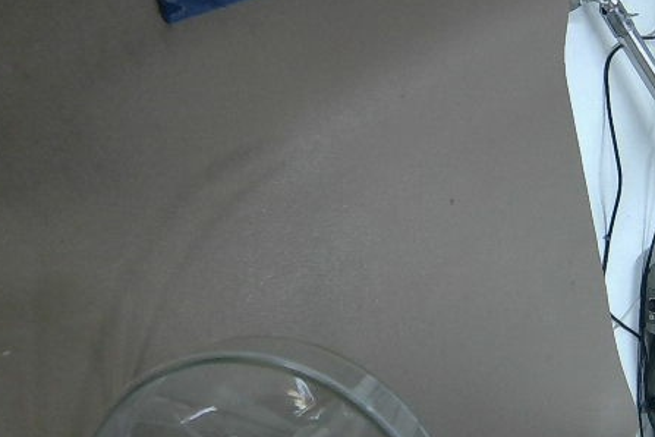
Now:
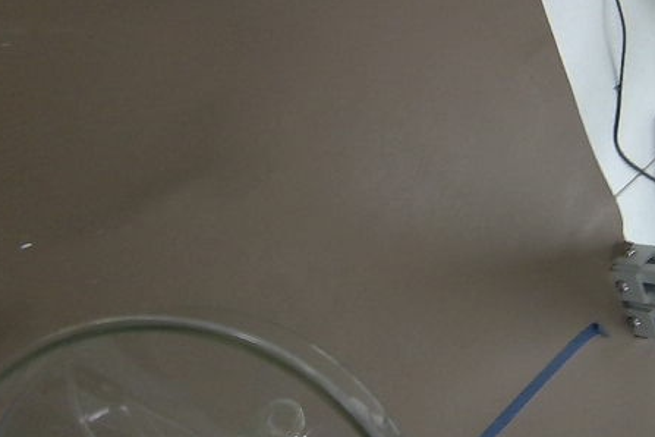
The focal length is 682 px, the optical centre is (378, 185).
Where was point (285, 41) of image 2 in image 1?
[341, 287]
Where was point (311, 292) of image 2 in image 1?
out of view
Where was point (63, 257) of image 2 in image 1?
out of view
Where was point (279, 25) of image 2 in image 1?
[337, 268]
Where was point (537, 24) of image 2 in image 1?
[583, 222]
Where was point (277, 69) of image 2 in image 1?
[330, 324]
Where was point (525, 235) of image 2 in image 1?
out of view
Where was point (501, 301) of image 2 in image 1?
out of view
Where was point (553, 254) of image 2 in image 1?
out of view
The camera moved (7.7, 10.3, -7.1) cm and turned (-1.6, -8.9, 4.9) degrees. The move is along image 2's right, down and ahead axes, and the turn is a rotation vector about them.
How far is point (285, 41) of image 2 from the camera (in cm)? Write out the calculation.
In image 1: (341, 287)
Lens distortion: small
Without the rotation = (341, 287) rotated by (1.6, 8.9, -4.9) degrees = (455, 266)
Disparity in y = 266 − 41 = 225 px
Pixels from centre = 266 − 185 = 81 px
Depth = (focal length × move down − pixels from centre × move ahead) / disparity = (682 × 10.3 − 81 × (-7.1)) / 225 = (7024.6 − (-575.1)) / 225 = 7599.7 / 225 = 33.8 cm
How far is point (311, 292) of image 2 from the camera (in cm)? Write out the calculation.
In image 1: out of view, so can't triangulate
Depth by eye ≈ 35.2 cm
